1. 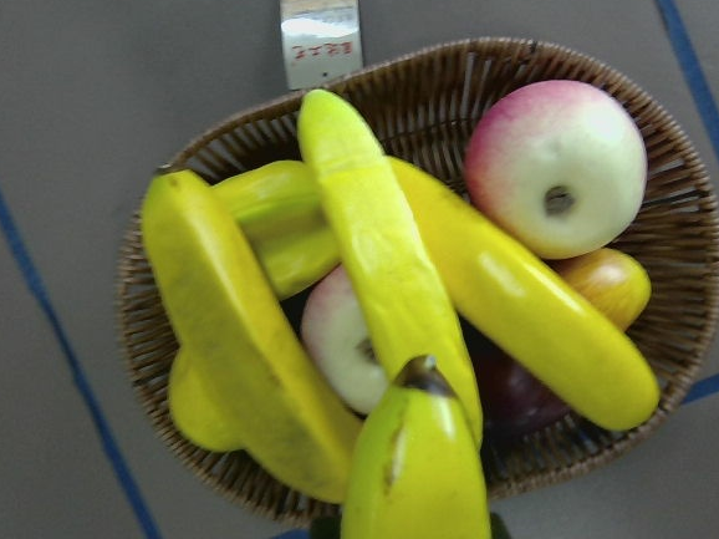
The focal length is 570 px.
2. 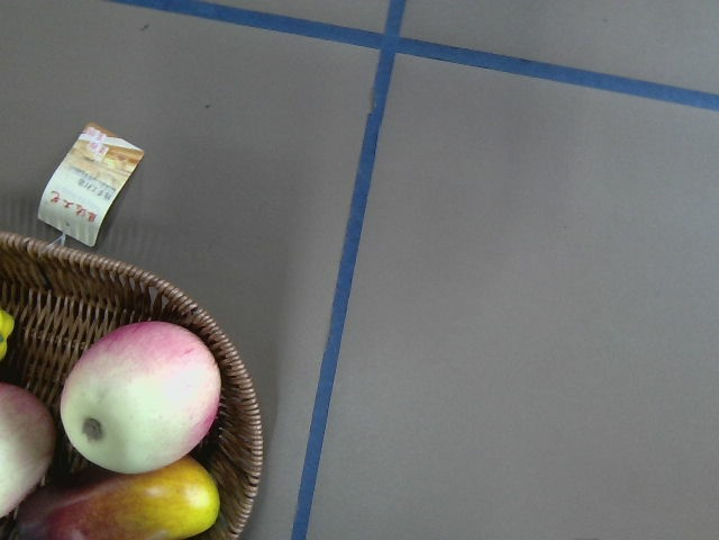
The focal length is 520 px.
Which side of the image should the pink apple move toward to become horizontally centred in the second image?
right
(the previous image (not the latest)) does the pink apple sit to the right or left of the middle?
right
